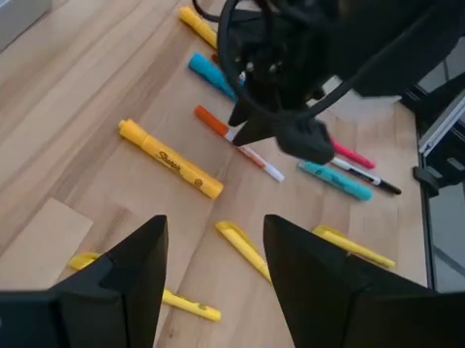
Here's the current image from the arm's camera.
[request] Which direction, left or right, aligns the end effector with the yellow highlighter seen at (229, 228)?
[reply] Should be right.
[request] What lateral offset do the fingertips have to make up to be aligned with the yellow marker seen at (192, 174)?
[reply] 0.8 centimetres left, roughly.
[request] how far ahead of the gripper tips is the yellow highlighter seen at (229, 228) along its axis
[reply] Still 17.9 centimetres.
